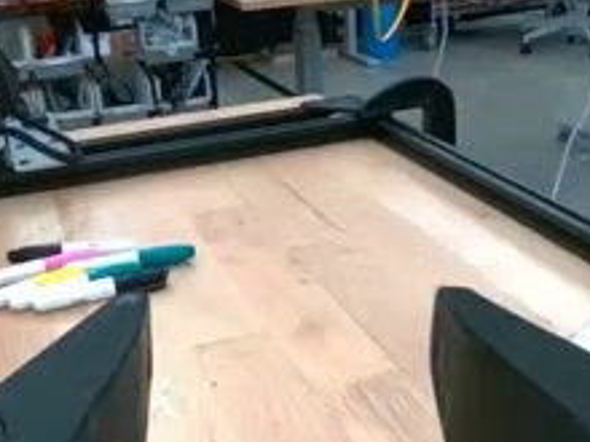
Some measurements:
Prompt: What's the distance from my viewpoint to the point at 395,242?
Response: 0.58 m

Prompt: Checking: how far is the point at 146,73 from my camera right now?
Response: 2.32 m

Prompt: is the point at 130,162 nearer to camera compared to the point at 269,411
Write 1 for yes and 0 for no.
Response: 0

Prompt: What's the depth to the point at 237,70?
Response: 3.82 m

Prompt: The point at 524,135 — depth?
Response: 3.42 m

